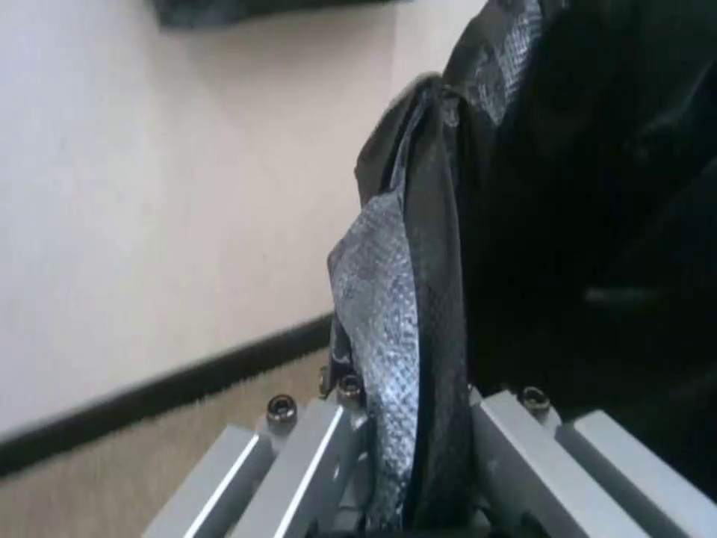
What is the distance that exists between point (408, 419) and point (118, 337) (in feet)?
1.72

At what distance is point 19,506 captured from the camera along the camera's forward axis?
47.5cm

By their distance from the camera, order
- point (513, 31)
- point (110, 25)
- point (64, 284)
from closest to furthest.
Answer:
point (513, 31) < point (110, 25) < point (64, 284)

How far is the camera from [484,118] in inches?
4.79

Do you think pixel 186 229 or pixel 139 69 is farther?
pixel 186 229

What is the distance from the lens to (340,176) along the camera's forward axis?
0.51 meters

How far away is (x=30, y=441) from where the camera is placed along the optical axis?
0.49 metres

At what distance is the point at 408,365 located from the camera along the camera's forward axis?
99 mm

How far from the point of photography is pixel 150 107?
373 millimetres

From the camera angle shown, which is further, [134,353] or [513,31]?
[134,353]

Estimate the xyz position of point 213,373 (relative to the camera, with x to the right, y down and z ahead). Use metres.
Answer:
(-0.232, 0.122, 0.580)

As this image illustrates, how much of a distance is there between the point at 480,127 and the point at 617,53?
58 mm

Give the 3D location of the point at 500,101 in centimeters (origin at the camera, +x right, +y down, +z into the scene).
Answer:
(4.8, -4.4, 12.4)

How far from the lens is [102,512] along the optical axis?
47.1cm

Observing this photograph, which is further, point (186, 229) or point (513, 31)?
point (186, 229)

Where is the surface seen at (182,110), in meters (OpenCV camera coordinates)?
(-0.190, -0.132, 0.391)

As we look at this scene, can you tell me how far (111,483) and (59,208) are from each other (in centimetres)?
29.6

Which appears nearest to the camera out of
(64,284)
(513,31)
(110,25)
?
(513,31)

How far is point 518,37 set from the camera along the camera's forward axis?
0.12m

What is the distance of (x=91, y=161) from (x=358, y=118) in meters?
0.31

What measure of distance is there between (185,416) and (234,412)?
0.249ft

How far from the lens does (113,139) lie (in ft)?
1.21

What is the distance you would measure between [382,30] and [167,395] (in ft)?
1.65
